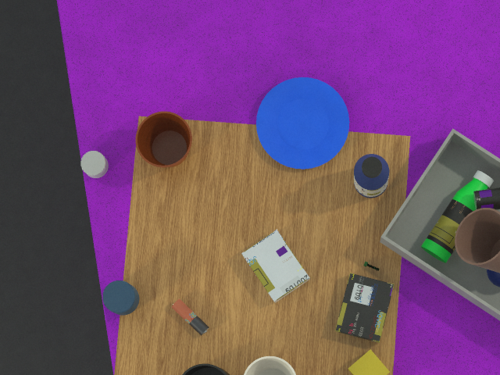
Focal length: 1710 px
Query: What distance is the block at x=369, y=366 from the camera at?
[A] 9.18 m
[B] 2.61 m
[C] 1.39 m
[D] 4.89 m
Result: B
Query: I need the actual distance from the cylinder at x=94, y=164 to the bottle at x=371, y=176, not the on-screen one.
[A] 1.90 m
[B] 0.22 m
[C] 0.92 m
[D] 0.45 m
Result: D
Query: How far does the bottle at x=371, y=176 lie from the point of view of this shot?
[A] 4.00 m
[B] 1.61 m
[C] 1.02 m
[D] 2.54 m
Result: D
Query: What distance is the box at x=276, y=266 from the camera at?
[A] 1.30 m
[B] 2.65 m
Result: B
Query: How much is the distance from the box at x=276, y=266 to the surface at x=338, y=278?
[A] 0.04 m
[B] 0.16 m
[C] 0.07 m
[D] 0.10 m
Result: D
